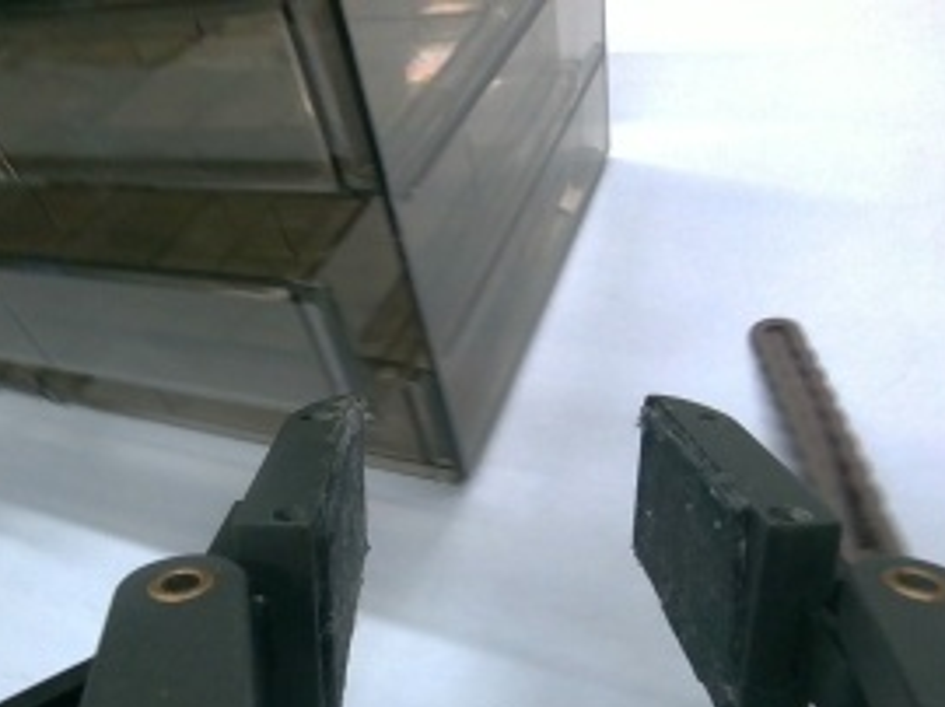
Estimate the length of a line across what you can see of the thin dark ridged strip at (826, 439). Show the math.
Actual size ≈ 1.2 cm
Edges: (795, 454), (852, 427)
Apparent size = √((852 − 795)² + (454 − 427)²) = 63 px
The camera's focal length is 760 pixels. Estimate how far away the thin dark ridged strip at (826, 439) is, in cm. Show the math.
Distance = focal length × actual size ÷ apparent size = 760 × 1.2 ÷ 63 = 14.5 cm
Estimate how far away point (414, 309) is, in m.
0.127
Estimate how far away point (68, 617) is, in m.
0.164
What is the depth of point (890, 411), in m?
0.156
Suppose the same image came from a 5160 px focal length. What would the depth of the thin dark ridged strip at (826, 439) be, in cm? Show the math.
Distance = focal length × actual size ÷ apparent size = 5160 × 1.2 ÷ 63 = 98.3 cm
